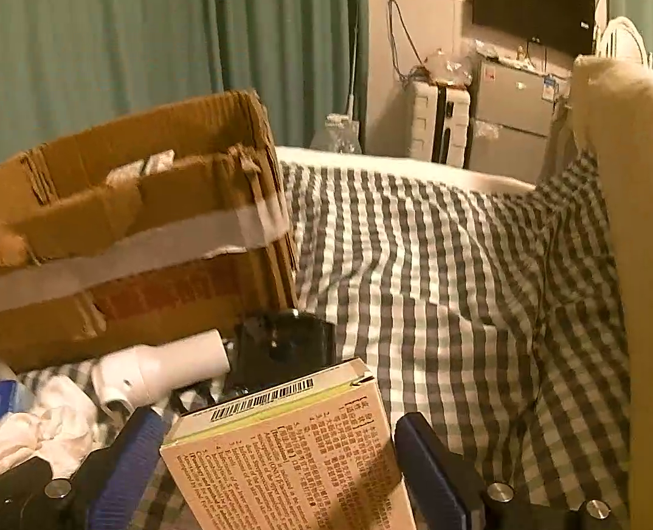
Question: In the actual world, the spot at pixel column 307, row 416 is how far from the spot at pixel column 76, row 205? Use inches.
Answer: roughly 6.8 in

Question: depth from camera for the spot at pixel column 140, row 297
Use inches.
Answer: roughly 9.2 in

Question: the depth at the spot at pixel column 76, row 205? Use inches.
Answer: roughly 6.9 in

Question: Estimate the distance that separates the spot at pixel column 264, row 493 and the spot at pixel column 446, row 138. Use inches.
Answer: roughly 69.3 in

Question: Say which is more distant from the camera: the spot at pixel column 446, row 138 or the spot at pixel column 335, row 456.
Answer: the spot at pixel column 446, row 138

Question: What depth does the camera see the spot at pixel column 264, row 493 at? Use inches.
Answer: roughly 3.7 in

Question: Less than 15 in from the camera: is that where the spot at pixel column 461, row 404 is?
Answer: yep

